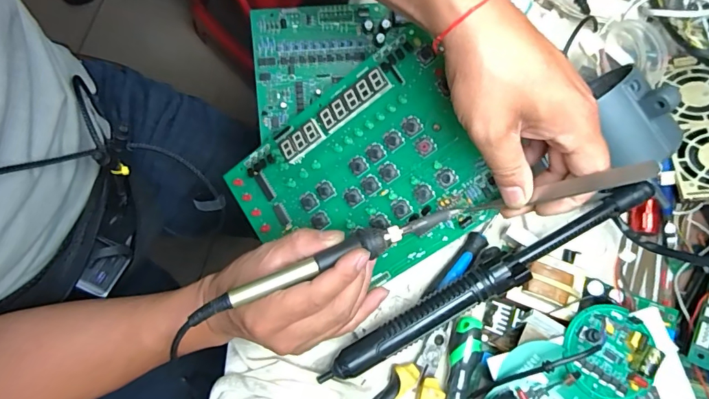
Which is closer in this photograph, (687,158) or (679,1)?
(687,158)

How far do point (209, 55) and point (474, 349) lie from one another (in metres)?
1.02

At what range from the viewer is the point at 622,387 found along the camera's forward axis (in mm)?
339

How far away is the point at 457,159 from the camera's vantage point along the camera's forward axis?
0.34m

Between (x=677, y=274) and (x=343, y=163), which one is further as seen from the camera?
(x=677, y=274)

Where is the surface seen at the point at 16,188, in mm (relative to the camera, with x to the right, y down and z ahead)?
(-251, -8, 331)

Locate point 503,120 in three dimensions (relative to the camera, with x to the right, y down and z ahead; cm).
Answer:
(8.6, -4.6, 25.7)

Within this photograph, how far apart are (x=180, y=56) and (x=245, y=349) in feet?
3.16

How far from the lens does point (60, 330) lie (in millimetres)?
352

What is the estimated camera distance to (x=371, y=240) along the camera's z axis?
32.1cm

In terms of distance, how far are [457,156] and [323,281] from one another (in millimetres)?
140

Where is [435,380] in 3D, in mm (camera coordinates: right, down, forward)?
(67, 149, 367)

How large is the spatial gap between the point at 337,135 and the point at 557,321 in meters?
0.24

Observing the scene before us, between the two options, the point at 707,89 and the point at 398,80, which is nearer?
the point at 398,80

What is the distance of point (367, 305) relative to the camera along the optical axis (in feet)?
1.18

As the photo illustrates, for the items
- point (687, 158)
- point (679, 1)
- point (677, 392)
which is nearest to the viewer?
point (677, 392)

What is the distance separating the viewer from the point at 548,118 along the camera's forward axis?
0.820 ft

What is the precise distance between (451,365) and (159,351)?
0.24 meters

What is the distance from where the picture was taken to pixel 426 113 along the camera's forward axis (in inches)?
13.81

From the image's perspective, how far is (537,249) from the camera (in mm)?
367

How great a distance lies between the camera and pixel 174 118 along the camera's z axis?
1.802ft

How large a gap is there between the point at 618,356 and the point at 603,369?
0.02 meters

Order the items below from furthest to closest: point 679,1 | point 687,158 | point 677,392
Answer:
point 679,1 > point 687,158 > point 677,392
